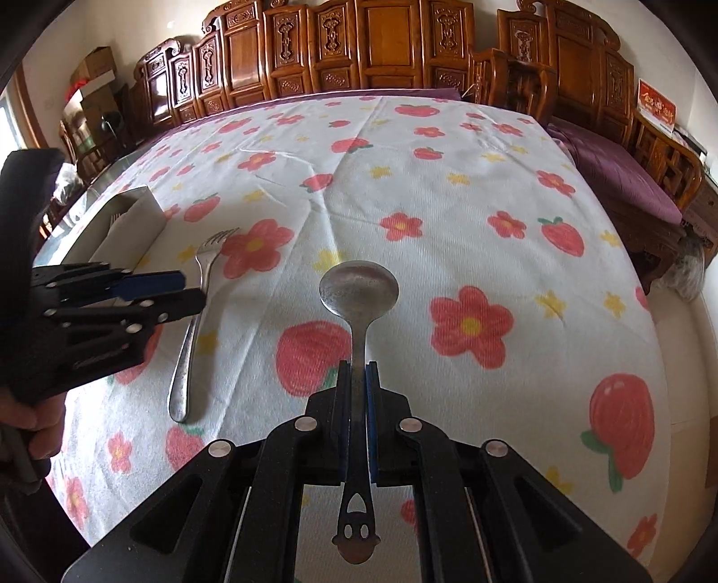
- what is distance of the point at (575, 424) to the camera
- 0.113 meters.
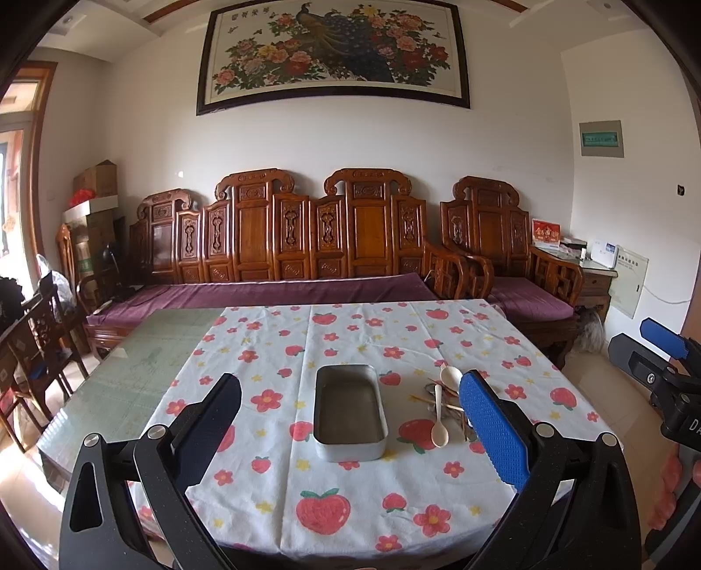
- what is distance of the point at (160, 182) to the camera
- 1.426 meters.
